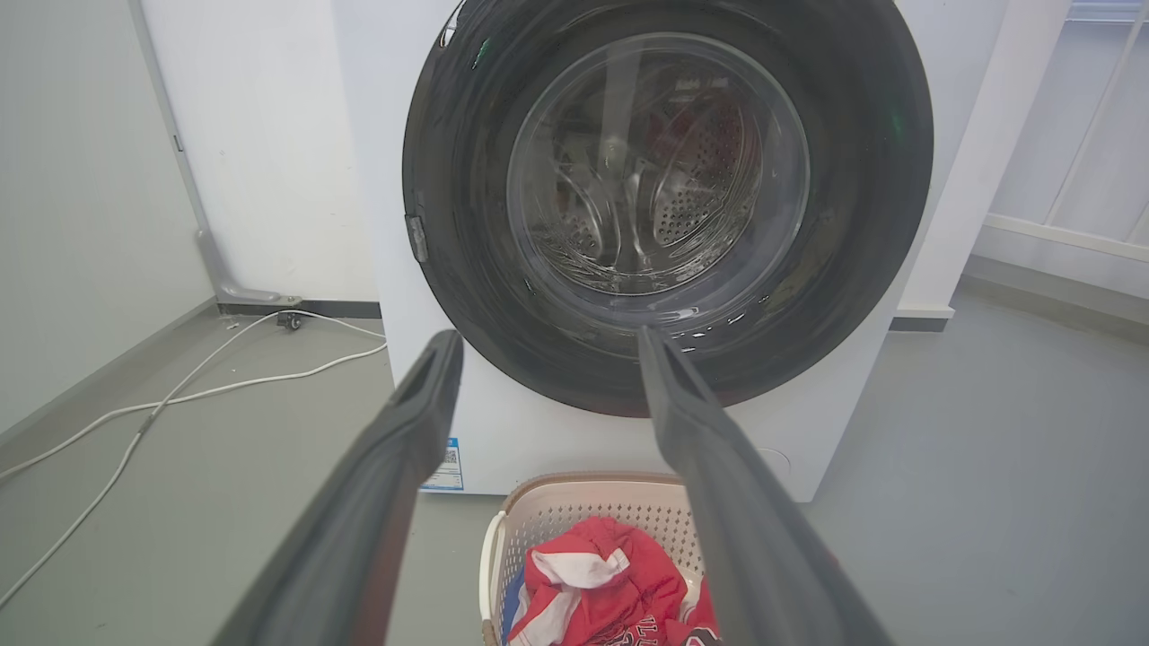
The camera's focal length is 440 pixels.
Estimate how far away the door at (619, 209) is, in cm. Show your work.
Actual size ≈ 48.8 cm
Edges: (405, 209), (922, 209)
Apparent size = 922 - 405 = 517 px
Depth = focal length · actual size / apparent size = 440 · 48.8 / 517 = 41.5 cm
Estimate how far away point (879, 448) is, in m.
0.821
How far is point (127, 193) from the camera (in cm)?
88.3
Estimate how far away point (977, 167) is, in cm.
100.3
